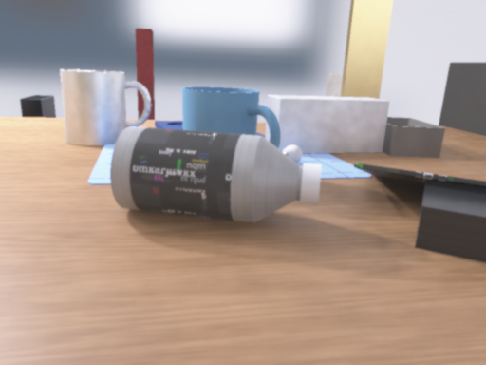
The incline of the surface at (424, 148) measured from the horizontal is 90 degrees.
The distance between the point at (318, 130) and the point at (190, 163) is 31.0 cm.
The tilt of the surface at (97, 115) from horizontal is 90 degrees.
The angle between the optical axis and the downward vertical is 74 degrees.
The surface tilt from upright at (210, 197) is 12 degrees.
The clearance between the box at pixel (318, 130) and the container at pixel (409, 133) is 0.6 cm.
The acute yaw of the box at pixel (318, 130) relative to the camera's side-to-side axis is 15 degrees.
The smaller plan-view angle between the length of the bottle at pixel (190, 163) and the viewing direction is 80 degrees.
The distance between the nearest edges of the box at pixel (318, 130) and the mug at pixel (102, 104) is 17.3 cm.
